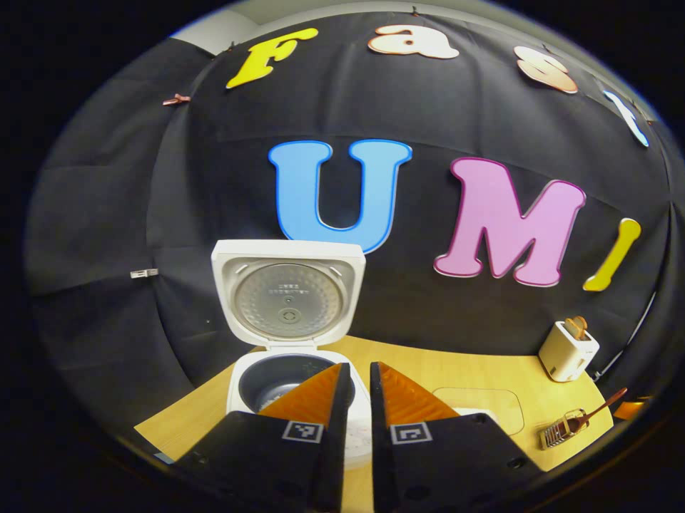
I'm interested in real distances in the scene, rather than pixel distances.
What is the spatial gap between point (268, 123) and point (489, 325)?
0.876m

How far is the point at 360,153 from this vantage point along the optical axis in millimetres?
454

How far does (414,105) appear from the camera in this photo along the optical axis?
375 mm

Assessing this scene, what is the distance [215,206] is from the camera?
63.1 cm

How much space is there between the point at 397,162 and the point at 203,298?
2.579 feet

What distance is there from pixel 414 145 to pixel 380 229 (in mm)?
227

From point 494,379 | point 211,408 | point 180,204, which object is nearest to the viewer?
point 211,408

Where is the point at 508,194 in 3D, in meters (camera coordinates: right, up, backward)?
(0.350, 0.157, -0.378)

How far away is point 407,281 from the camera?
1.792ft

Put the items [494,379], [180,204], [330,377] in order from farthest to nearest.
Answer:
[180,204]
[494,379]
[330,377]

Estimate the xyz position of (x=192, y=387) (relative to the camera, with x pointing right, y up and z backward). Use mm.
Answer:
(-623, -582, -619)

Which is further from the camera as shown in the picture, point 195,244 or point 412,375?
point 195,244

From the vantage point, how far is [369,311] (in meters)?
0.620

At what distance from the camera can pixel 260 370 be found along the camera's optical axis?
0.372m

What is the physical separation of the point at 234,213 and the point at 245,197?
0.070m

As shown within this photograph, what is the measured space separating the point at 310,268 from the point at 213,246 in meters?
0.506

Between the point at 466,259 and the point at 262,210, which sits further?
the point at 262,210

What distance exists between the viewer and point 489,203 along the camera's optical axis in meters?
0.403

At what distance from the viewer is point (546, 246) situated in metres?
0.382

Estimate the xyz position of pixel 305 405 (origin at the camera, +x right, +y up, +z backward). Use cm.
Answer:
(-1.9, -7.7, -8.3)

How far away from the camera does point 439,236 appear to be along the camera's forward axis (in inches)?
18.71

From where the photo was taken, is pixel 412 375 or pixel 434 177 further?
pixel 412 375

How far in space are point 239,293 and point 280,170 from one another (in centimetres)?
35.4
